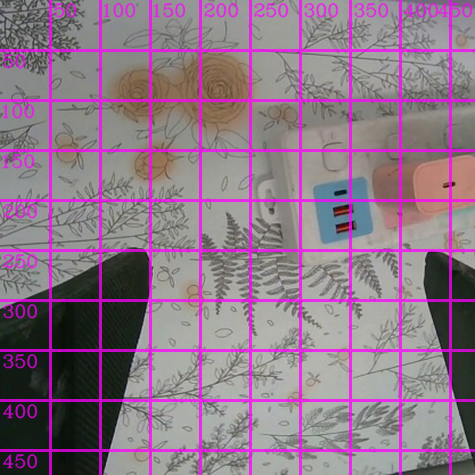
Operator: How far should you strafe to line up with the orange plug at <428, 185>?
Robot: right by 7.3 cm
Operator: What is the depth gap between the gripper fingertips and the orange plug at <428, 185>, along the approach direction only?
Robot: about 7.3 cm
